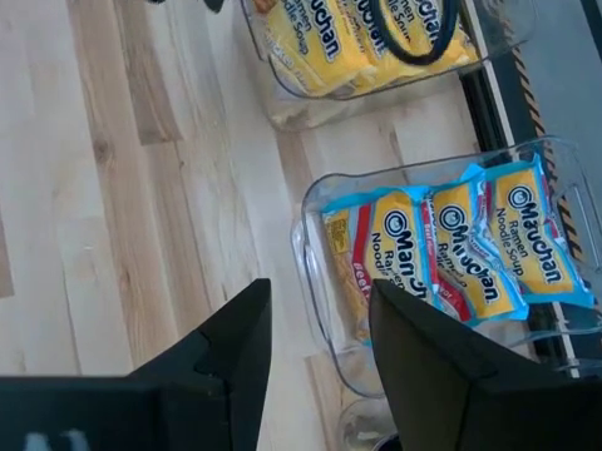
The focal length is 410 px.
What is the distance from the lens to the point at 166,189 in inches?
15.22

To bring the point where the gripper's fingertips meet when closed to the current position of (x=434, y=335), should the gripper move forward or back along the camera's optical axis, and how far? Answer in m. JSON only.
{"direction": "back", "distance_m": 0.036}

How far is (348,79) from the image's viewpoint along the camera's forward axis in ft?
1.131

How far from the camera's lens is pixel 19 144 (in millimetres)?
362

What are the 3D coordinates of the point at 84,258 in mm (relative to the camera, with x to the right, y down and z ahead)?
(-199, 30, 361)

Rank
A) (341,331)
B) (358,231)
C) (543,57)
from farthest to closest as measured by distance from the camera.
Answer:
(543,57) → (341,331) → (358,231)

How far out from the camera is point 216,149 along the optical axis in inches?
15.88

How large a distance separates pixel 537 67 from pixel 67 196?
182.8 centimetres

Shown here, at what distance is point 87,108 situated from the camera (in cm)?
38.0

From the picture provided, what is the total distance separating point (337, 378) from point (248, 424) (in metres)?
0.345

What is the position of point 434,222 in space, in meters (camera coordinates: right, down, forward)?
(0.105, -0.002, 0.324)

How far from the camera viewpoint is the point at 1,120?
361mm

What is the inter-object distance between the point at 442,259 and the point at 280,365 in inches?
7.03

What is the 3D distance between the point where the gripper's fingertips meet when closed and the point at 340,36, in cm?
28.4

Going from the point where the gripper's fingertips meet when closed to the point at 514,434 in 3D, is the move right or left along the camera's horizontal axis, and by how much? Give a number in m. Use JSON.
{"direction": "right", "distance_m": 0.020}

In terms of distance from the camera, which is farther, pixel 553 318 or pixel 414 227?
pixel 553 318

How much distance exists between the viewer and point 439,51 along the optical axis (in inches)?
14.13

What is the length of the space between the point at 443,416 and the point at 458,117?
1.507 ft

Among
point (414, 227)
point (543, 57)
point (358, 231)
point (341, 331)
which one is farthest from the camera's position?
point (543, 57)

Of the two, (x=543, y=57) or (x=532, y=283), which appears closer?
(x=532, y=283)

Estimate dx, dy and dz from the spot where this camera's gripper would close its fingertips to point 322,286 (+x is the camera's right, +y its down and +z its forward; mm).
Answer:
(16, 42, 298)

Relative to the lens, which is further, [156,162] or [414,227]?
[156,162]

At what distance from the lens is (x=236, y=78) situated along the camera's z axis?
0.418 m

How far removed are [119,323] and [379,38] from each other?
34.1 centimetres

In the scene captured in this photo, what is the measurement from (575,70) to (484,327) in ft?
5.626

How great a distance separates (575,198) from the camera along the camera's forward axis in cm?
37.5

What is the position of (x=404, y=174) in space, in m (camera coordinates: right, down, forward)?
(0.112, -0.055, 0.446)
